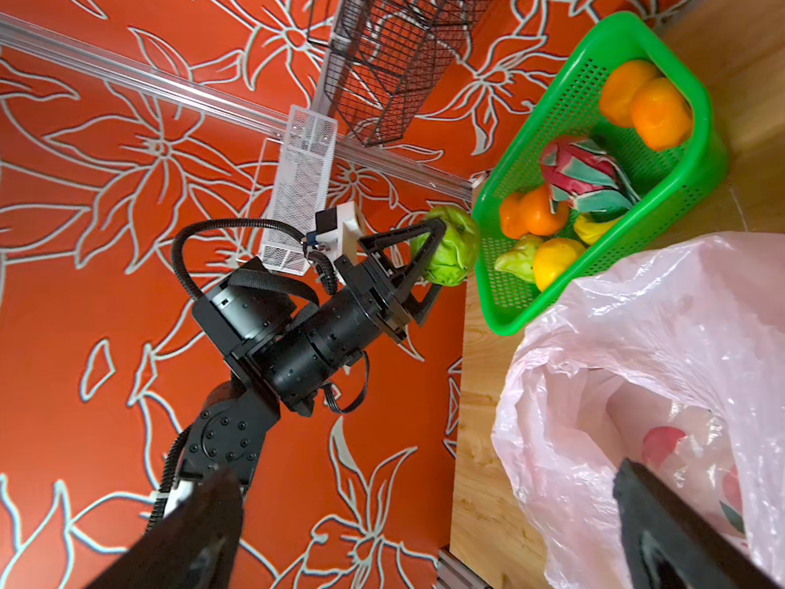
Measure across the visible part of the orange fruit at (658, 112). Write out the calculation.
Real span ~ 7.0 cm
Endpoints: (643, 86), (678, 144)
Span in pixels = sqrt((678 - 643)**2 + (144 - 86)**2) = 68 px
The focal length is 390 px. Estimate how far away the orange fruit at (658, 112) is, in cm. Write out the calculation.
Distance from the camera = focal length * real span / span in pixels = 390 * 7.0 / 68 = 40.1 cm
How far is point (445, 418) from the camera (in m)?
0.831
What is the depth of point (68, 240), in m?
0.631
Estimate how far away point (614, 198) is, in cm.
47.7
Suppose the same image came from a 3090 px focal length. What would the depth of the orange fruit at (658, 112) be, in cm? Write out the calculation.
Distance from the camera = focal length * real span / span in pixels = 3090 * 7.0 / 68 = 318.1 cm
